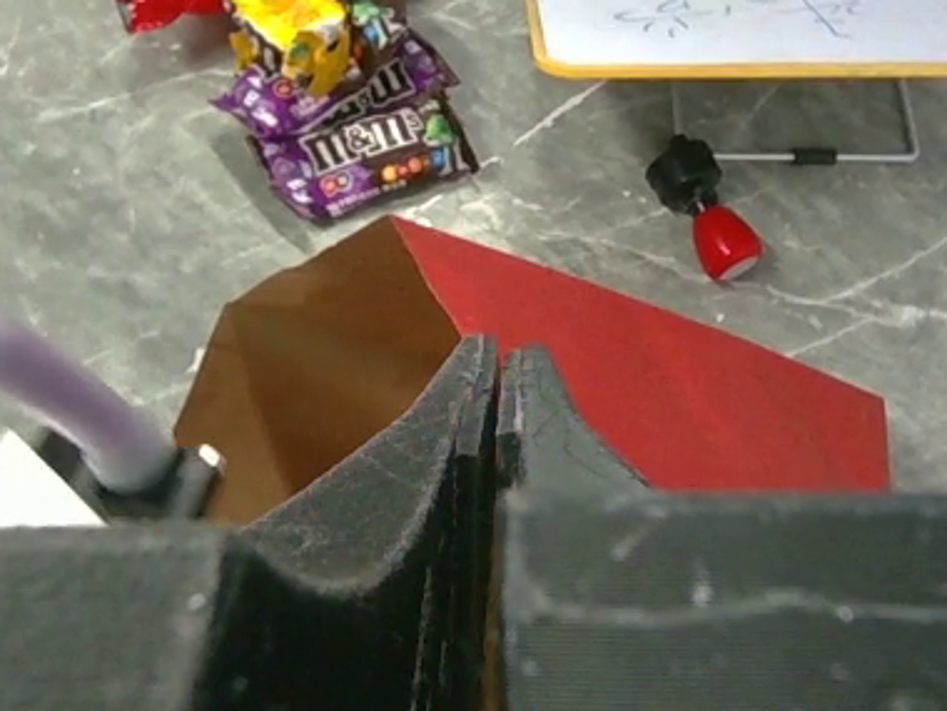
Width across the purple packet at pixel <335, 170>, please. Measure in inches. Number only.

1.8

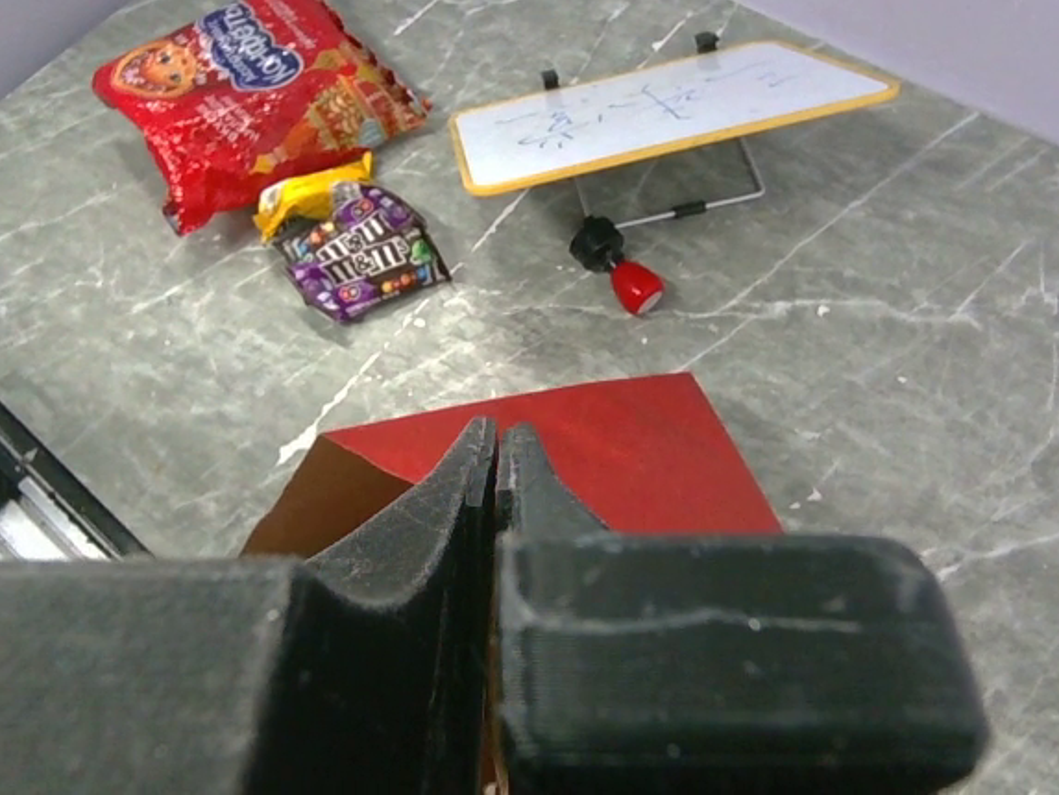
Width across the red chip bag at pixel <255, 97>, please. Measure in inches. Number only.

8.0

